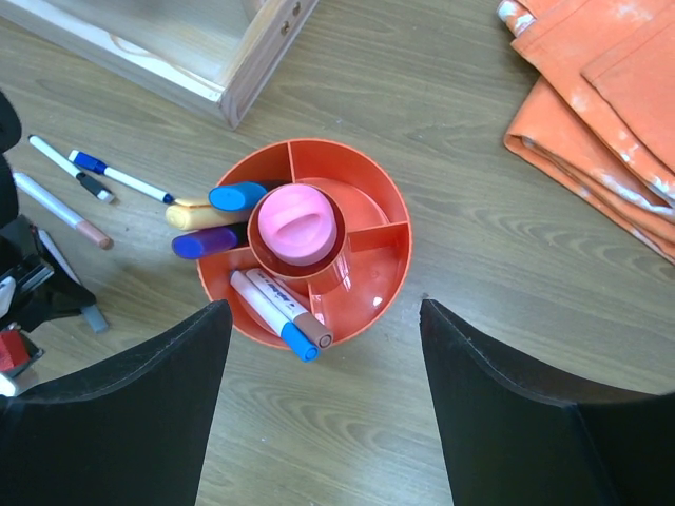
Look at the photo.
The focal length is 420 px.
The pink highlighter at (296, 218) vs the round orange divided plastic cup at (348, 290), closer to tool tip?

pink highlighter

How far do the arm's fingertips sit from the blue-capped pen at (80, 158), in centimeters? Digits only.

36.6

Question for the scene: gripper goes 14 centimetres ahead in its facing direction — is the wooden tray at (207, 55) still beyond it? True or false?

True.

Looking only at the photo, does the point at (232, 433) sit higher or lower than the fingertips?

Lower.

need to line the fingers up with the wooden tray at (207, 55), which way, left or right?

left

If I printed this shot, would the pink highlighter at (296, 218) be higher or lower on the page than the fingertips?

Higher.

